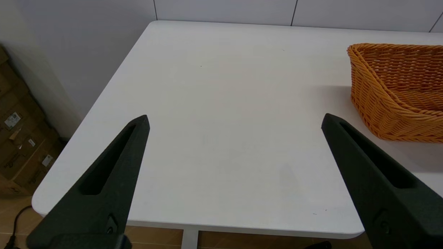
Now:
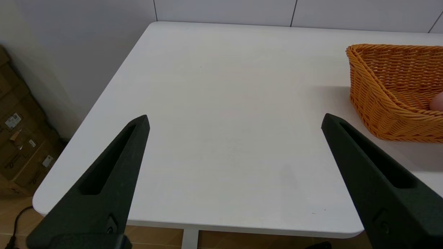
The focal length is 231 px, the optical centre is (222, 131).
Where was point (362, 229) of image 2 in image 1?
[362, 229]
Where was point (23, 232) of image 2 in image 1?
[23, 231]
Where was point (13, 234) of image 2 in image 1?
[13, 234]
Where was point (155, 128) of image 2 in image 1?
[155, 128]
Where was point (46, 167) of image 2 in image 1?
[46, 167]
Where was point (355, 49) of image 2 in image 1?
[356, 49]
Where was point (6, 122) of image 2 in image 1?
[6, 121]
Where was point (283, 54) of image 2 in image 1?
[283, 53]
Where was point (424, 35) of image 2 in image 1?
[426, 35]
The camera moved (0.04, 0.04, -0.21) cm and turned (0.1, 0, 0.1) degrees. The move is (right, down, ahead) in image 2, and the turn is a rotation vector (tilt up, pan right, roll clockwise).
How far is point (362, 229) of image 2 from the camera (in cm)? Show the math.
Same point in image 1: (362, 229)
Lens distortion: small
Corrected for the turn = (362, 229) rotated by (-0.1, 0, -0.1) degrees = (362, 229)
Parallax in x = 362 - 362 = 0 px, too small to triangulate
Depth ≈ 27.5 cm
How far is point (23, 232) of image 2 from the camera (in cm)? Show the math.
Same point in image 1: (23, 231)
Lens distortion: small
Corrected for the turn = (23, 231) rotated by (-0.1, 0, -0.1) degrees = (23, 232)
Parallax in x = 23 - 23 = 0 px, too small to triangulate
Depth ≈ 91.3 cm
